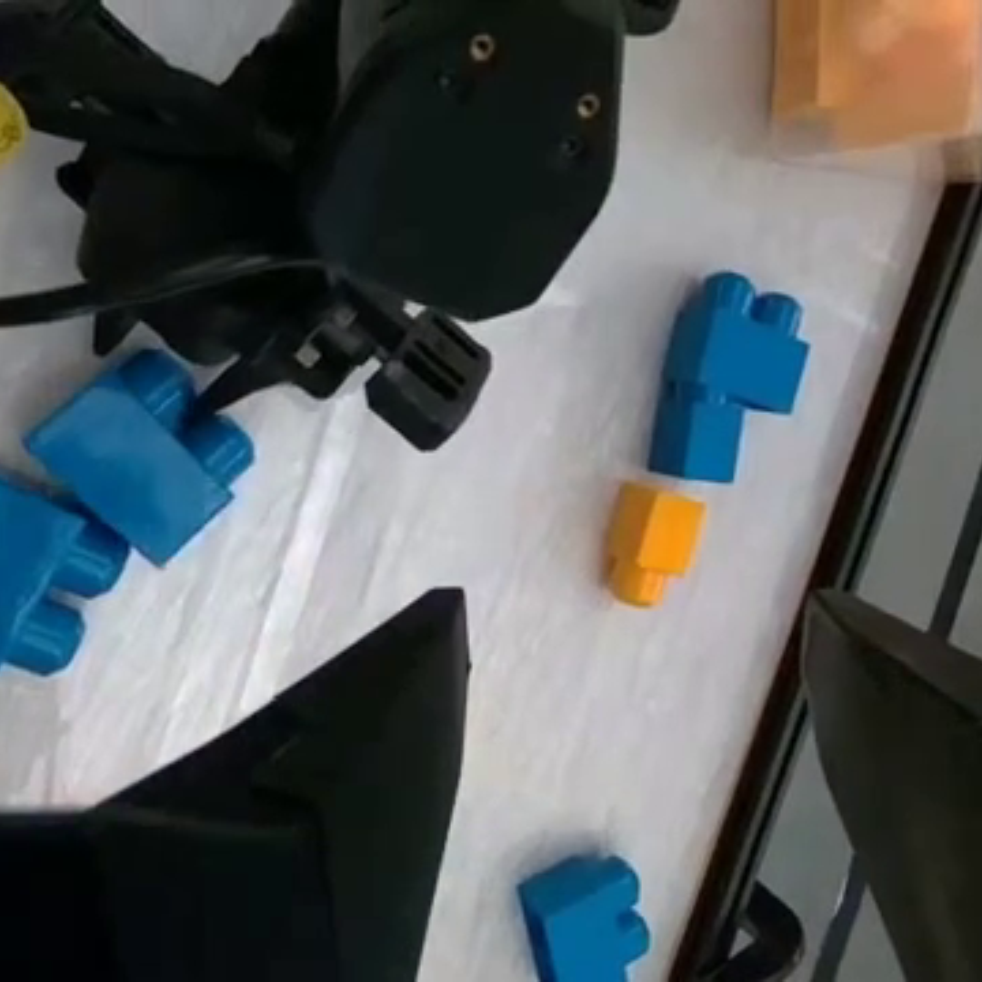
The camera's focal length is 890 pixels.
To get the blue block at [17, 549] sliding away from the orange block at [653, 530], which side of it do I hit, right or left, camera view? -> right
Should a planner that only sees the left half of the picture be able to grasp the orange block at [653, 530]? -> no
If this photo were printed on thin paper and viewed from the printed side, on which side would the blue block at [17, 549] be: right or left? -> left
